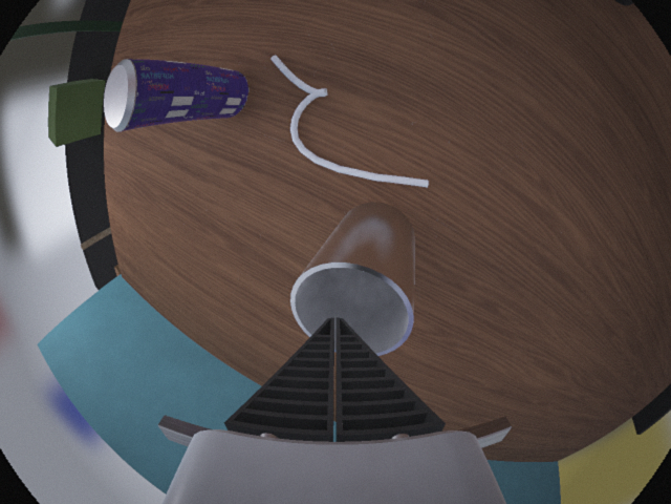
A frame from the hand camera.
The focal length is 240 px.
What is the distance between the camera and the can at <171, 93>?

The camera is separated from the can at <171, 93> by 0.115 metres.

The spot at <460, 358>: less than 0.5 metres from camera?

Yes

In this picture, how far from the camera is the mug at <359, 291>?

The distance from the camera to the mug at <359, 291> is 0.218 metres.

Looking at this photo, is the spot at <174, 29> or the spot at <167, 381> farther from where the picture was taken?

In terms of distance to the camera, between the spot at <174, 29> and the spot at <167, 381> the larger belongs to the spot at <167, 381>.

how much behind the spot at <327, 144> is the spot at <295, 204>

Behind the spot at <327, 144>, at a greater camera distance, sits the spot at <295, 204>, by 0.038 metres.

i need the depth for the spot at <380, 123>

The spot at <380, 123> has a depth from the camera of 0.182 metres.

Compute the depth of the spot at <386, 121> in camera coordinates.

From where the picture was taken, the spot at <386, 121> is about 0.180 metres away.

